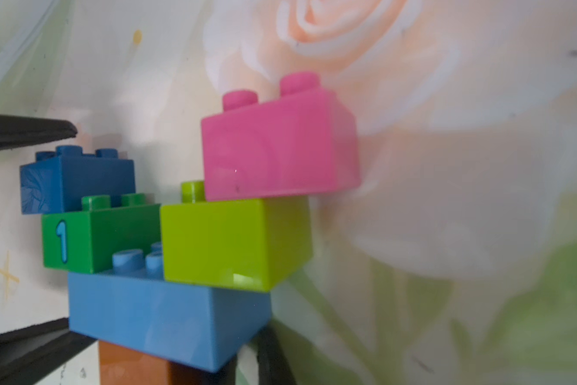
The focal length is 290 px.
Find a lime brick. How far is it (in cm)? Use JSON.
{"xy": [238, 244], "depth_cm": 6.9}
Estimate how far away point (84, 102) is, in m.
0.153
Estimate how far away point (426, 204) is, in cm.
7.6
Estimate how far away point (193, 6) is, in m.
0.116
